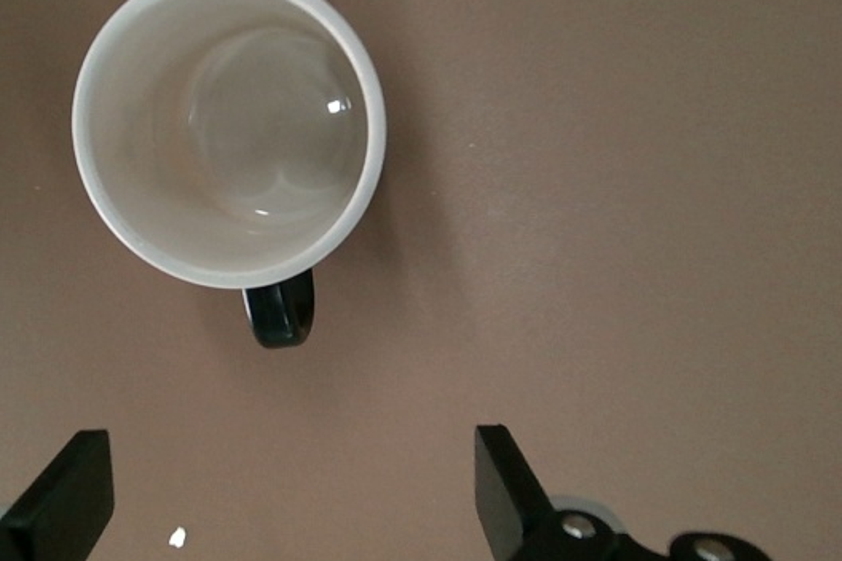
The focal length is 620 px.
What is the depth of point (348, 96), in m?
0.263
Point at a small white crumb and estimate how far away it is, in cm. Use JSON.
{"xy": [180, 537], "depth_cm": 29.9}
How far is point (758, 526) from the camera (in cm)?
27.5
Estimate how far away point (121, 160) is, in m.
0.213
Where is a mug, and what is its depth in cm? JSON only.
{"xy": [228, 128], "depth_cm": 27.0}
